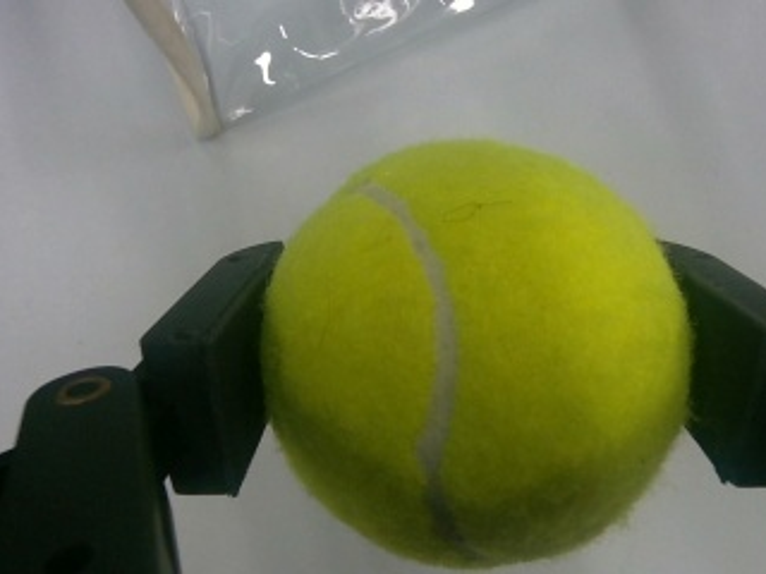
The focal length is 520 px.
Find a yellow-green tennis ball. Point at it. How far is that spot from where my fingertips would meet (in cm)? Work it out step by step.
Where the fingertips would meet: pixel (466, 316), depth ≈ 11.2 cm
Yellow-green tennis ball: pixel (477, 340), depth ≈ 6.6 cm
Ahead = object depth - fingertip depth = 6.6 - 11.2 = -4.6 cm
Right of the fingertips ≈ -0.2 cm
Down from the fingertips ≈ 0.0 cm
Distance = sqrt(ahead^2 + right^2 + down^2) = sqrt((-4.6)^2 + (-0.2)^2 + 0.0^2) = 4.6 cm
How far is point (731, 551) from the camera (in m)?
0.196
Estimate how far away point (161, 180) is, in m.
0.225
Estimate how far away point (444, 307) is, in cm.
6.7
